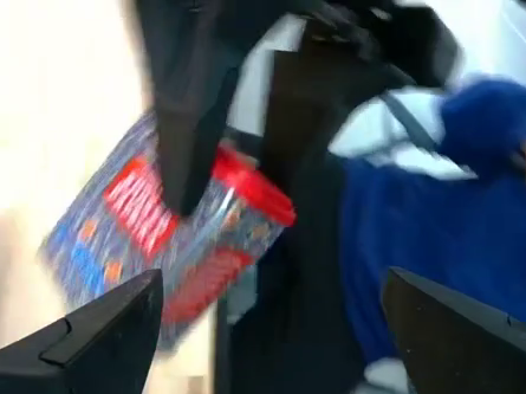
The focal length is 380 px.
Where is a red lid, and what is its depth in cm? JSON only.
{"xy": [234, 172], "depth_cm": 11.8}
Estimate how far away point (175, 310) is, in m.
0.12
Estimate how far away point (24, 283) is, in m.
0.28
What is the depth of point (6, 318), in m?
0.27
